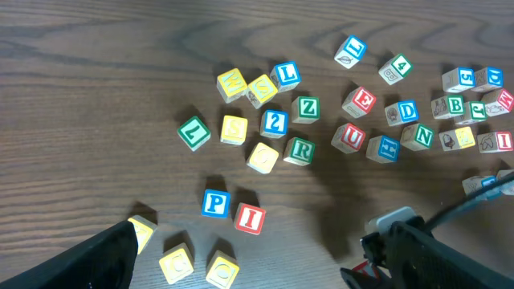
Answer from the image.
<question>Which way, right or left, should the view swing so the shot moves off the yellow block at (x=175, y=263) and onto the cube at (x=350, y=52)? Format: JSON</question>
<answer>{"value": "right"}</answer>
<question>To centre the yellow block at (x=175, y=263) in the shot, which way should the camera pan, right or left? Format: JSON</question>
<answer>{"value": "left"}</answer>
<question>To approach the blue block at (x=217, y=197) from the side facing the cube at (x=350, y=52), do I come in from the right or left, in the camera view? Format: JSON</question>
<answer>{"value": "right"}</answer>
